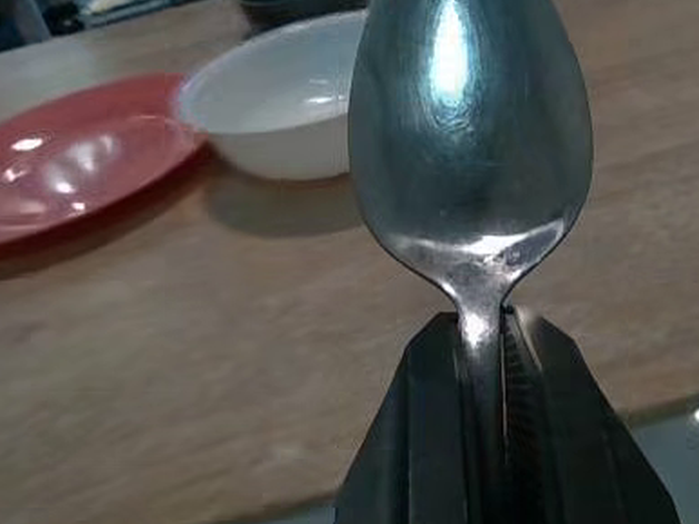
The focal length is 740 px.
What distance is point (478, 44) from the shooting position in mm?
120

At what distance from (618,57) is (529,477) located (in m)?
0.412

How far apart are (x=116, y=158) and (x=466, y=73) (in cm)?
41.6

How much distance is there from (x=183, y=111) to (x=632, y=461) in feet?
1.156

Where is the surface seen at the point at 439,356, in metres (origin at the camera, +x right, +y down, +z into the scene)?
(0.011, 0.012, 0.094)

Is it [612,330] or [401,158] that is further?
[612,330]

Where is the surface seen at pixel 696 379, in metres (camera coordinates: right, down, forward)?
(0.113, 0.038, 0.235)

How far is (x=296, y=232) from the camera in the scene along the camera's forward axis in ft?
1.210

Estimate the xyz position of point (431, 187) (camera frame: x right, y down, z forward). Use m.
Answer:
(0.013, -0.012, 0.119)

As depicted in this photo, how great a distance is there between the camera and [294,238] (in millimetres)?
366

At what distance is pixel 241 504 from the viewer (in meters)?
0.248

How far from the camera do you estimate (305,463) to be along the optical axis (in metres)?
0.255

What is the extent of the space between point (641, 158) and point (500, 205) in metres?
0.256

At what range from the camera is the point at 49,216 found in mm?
451

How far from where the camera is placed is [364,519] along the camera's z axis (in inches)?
2.77

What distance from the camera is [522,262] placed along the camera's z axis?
0.115 metres

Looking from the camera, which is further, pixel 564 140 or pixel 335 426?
pixel 335 426

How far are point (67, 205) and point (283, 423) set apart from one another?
25.1 centimetres

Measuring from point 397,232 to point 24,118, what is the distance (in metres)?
0.486

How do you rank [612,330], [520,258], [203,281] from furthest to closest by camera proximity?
[203,281] → [612,330] → [520,258]

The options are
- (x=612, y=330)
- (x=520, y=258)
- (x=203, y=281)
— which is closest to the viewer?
(x=520, y=258)

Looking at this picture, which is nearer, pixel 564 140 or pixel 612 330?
pixel 564 140

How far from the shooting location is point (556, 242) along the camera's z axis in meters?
0.117
